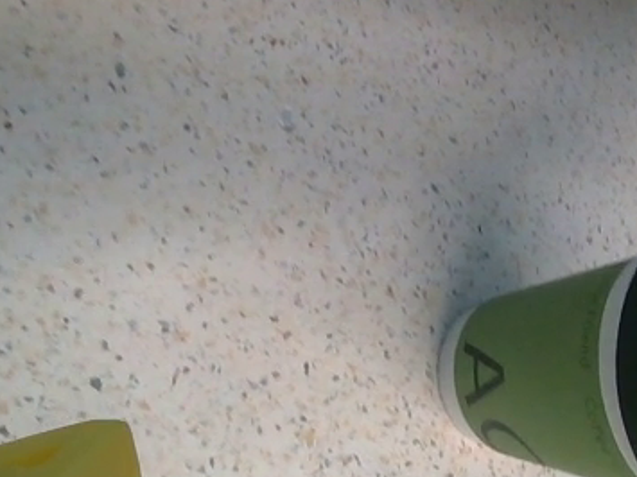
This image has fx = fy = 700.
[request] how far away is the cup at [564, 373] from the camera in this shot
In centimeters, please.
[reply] 21.2 centimeters
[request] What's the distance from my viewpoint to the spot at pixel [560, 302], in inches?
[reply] 8.9 inches
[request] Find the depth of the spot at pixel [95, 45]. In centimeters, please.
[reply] 24.4 centimeters
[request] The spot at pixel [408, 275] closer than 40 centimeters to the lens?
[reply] yes
